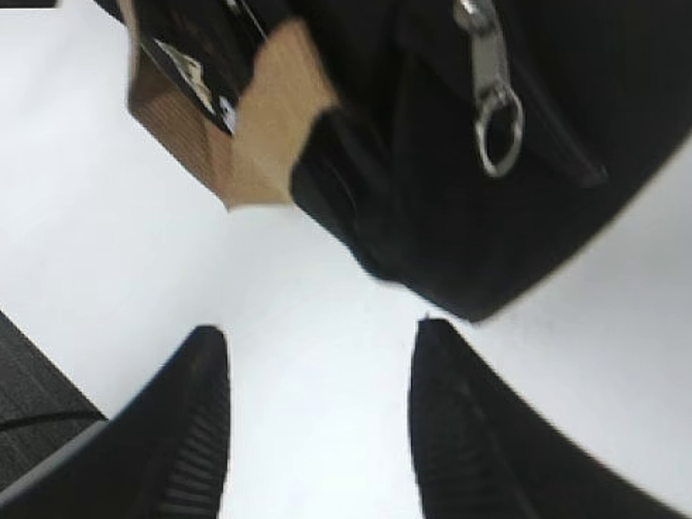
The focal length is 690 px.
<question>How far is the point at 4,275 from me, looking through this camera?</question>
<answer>Around 41.7 cm.</answer>
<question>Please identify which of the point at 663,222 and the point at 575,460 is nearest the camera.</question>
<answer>The point at 575,460.</answer>
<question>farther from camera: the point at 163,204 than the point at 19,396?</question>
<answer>No.</answer>
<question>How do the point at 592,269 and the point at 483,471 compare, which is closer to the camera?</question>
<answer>The point at 483,471.</answer>
